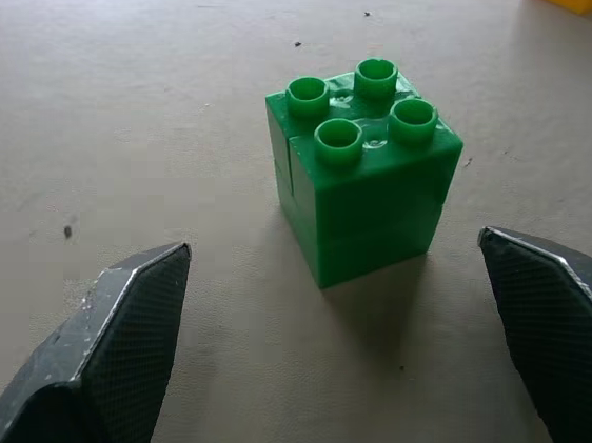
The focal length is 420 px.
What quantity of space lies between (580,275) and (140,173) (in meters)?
0.120

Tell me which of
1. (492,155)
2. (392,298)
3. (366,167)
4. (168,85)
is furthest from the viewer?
(168,85)

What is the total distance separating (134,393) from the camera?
68 mm

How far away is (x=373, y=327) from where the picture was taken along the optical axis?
0.325 ft

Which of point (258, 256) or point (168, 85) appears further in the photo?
point (168, 85)

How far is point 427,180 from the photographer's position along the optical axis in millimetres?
89

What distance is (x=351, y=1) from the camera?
206 mm

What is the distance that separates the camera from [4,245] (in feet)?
0.388

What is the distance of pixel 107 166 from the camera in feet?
0.450

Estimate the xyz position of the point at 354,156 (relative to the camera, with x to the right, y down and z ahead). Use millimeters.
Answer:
(12, -13, 82)

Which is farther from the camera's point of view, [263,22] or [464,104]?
[263,22]

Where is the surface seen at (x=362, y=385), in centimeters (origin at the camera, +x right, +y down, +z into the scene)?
(1.5, 3.6, 9.0)

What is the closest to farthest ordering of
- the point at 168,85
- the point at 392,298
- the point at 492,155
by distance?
the point at 392,298
the point at 492,155
the point at 168,85

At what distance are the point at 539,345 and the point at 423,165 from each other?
1.59 inches

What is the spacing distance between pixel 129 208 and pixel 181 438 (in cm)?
6.8

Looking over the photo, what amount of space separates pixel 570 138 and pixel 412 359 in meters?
0.096

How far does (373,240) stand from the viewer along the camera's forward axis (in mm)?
96

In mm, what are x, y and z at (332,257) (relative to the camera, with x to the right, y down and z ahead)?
(8, 8, 96)

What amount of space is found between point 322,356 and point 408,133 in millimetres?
53

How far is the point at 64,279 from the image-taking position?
10.9cm

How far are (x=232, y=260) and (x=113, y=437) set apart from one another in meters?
0.057

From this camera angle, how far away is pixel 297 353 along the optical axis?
9.6 centimetres

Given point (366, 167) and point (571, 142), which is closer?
point (366, 167)
